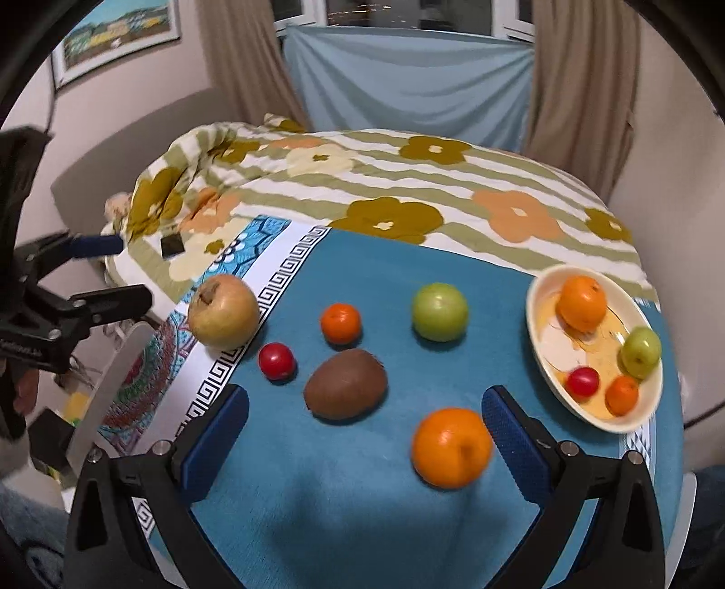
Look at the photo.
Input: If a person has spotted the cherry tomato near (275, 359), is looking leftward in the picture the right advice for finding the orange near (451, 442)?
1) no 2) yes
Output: 1
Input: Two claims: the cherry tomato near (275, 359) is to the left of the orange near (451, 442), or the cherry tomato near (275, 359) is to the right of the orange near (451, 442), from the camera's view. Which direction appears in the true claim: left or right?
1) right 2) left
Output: 2
